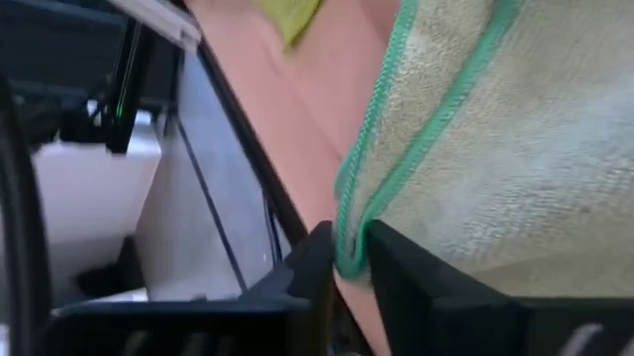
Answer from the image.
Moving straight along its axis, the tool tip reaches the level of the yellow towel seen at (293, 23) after 5 inches.
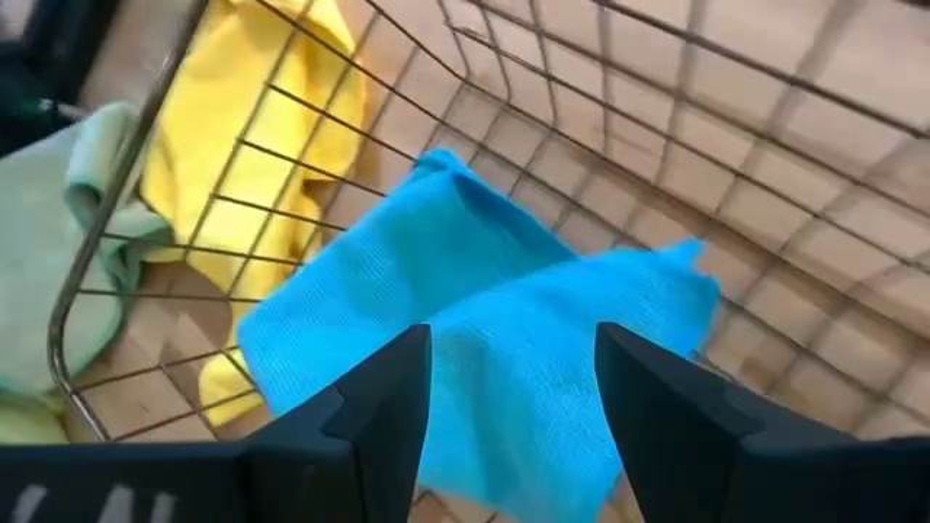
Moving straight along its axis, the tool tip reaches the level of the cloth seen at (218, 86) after 9 inches.
